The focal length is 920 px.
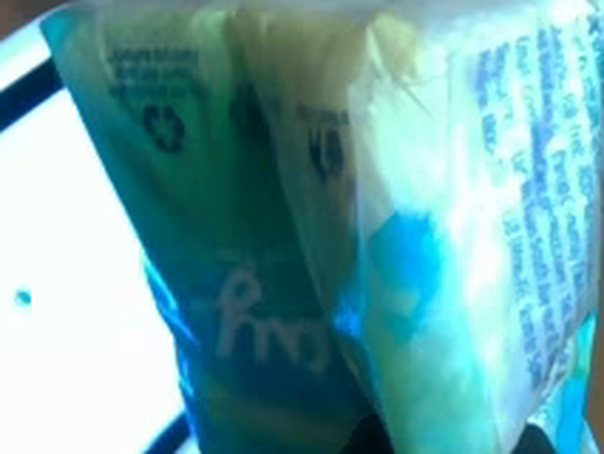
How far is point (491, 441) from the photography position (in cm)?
8.9

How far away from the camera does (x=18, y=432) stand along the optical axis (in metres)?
0.175

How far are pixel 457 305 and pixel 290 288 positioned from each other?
0.020 metres

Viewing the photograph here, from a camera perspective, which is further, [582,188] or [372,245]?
[582,188]

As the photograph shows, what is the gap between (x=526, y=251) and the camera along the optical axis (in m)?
0.091

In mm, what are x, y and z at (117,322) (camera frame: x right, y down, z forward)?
(-33, 17, 185)

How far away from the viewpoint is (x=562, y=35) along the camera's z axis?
0.090 m

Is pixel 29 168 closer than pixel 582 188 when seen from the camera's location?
No

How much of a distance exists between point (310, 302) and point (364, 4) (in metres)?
0.031

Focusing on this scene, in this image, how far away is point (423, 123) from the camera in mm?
78

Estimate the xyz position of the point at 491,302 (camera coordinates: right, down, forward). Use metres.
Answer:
(0.018, 0.007, 0.087)

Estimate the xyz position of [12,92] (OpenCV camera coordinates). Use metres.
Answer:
(-0.053, -0.026, 0.183)

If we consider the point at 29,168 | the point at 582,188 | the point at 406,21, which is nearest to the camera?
the point at 406,21

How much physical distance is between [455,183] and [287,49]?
1.9cm

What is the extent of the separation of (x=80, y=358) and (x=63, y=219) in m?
0.026

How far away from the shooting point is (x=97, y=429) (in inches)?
7.12

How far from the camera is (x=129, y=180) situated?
0.326 ft

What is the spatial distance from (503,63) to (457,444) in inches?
1.41

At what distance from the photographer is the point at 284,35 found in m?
0.081

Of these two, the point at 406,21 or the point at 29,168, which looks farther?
the point at 29,168

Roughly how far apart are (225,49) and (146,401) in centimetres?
11.3

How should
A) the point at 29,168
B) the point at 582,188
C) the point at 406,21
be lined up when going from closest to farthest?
the point at 406,21
the point at 582,188
the point at 29,168

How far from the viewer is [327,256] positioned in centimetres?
8.6
